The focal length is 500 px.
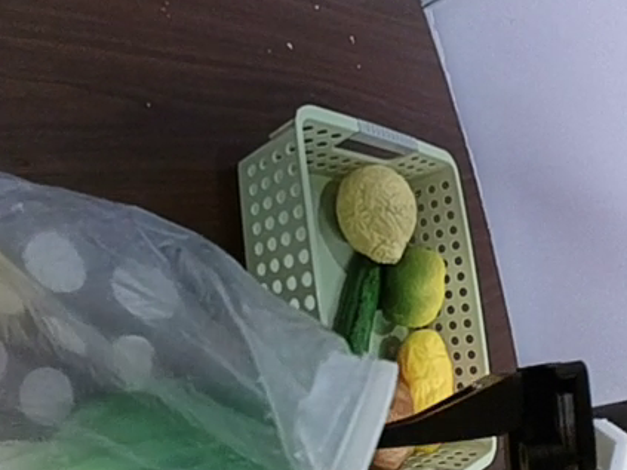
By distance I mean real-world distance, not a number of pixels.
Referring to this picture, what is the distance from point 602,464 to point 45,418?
0.24 meters

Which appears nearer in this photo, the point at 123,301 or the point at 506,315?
the point at 123,301

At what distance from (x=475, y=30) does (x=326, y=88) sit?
38.1 centimetres

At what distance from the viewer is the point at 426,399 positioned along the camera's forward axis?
40.7 centimetres

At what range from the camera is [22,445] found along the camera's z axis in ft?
0.63

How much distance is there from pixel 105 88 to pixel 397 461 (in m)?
0.35

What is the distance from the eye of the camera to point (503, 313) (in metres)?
0.67

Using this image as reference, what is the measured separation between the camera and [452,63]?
2.474 feet

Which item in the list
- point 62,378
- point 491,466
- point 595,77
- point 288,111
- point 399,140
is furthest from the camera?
point 595,77

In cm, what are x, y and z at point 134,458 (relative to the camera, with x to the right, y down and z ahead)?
(-8.4, 10.3, 20.5)

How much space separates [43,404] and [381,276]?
0.30 meters

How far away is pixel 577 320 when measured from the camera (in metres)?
0.65

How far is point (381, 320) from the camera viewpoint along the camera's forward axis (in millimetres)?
451

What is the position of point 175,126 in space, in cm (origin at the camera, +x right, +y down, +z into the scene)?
(-10.2, -8.0, 35.2)

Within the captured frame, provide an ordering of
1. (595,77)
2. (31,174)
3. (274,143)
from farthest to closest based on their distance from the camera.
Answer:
(595,77) → (274,143) → (31,174)

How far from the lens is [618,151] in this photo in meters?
0.59

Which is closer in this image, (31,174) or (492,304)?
(31,174)

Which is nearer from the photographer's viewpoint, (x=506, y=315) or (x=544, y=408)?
(x=544, y=408)

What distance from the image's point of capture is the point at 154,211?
325 millimetres

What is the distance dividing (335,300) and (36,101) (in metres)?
0.28

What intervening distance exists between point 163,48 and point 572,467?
37.5 cm

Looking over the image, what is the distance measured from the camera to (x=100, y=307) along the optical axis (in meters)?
0.23

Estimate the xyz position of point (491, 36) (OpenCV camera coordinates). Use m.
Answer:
(0.277, -0.312, 0.705)
